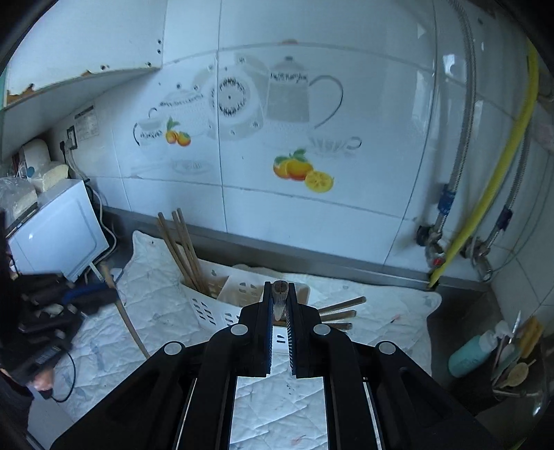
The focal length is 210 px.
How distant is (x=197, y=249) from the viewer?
1.554 feet

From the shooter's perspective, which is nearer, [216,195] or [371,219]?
[371,219]

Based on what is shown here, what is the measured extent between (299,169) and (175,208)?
1.002 feet

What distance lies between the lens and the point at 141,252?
0.520 metres

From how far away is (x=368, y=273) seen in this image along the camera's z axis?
375 millimetres

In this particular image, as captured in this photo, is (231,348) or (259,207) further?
(259,207)

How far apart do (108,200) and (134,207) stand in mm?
154

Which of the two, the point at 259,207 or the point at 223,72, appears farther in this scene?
the point at 259,207

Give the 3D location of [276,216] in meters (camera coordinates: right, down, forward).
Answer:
(0.001, -0.035, 0.391)

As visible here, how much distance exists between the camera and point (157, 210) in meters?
0.481

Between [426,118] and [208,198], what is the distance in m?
0.414

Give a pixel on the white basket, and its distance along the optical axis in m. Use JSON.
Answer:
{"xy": [208, 308], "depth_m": 0.308}

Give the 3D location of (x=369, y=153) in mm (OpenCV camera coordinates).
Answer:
(139, -121, 278)

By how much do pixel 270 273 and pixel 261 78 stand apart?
0.357 meters

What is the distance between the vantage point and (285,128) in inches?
11.57

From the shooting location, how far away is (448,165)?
0.786ft

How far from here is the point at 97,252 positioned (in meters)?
0.486

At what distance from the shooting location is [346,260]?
39.5cm
